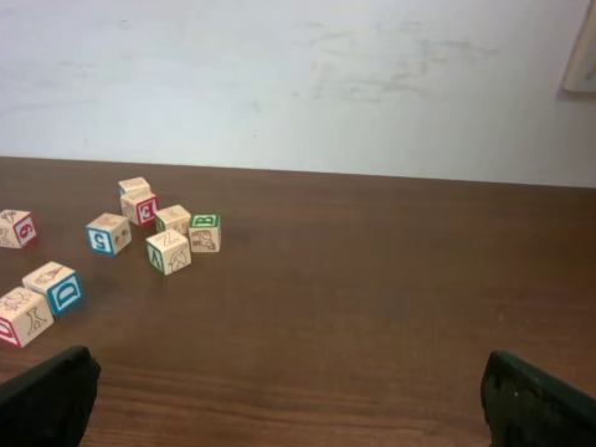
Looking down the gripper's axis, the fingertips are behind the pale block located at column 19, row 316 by 170 mm.
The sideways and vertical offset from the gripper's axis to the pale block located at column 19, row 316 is 202 mm to the left and 117 mm down.
